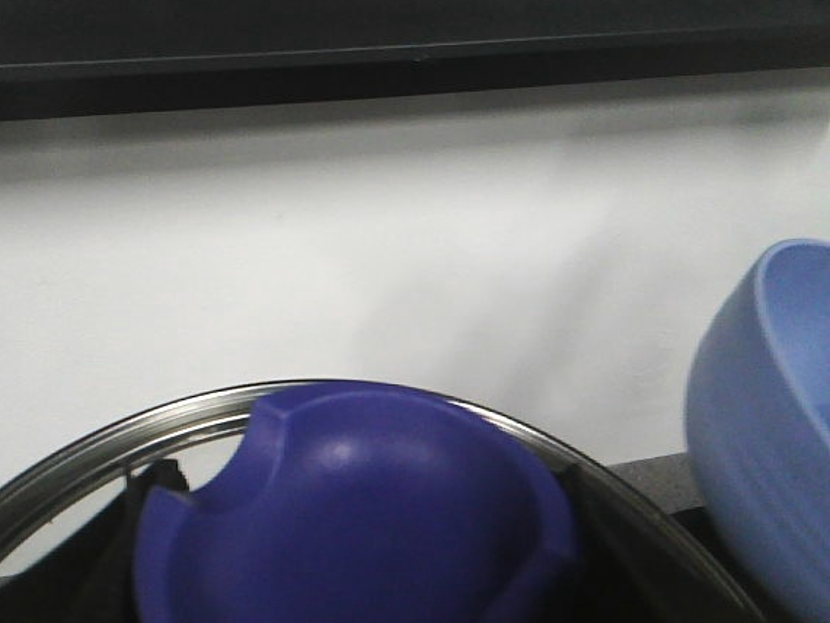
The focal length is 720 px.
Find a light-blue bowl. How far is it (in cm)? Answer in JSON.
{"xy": [757, 411], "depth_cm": 20.2}
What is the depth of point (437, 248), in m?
0.433
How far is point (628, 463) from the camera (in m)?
0.553
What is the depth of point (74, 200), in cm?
37.1
